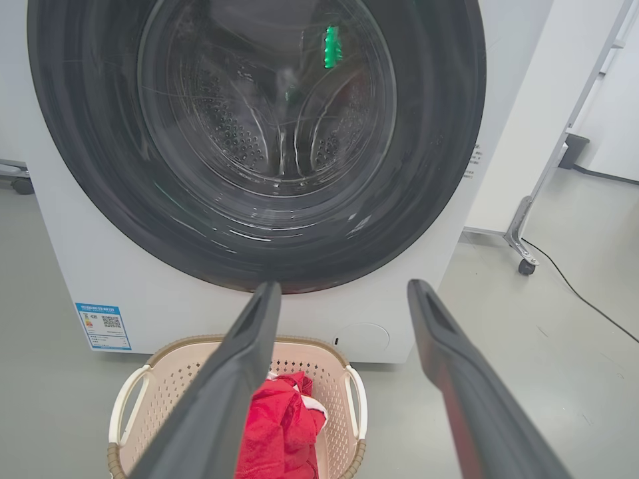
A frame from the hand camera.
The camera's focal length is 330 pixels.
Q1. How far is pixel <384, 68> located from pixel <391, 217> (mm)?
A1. around 180 mm

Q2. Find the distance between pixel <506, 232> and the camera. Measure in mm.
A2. around 1239 mm

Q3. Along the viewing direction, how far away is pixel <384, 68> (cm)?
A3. around 38.9 cm

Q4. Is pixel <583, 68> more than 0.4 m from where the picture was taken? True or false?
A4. true

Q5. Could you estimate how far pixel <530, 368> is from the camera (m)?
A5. around 0.839 m

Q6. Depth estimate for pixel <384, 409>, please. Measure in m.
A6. around 0.612 m

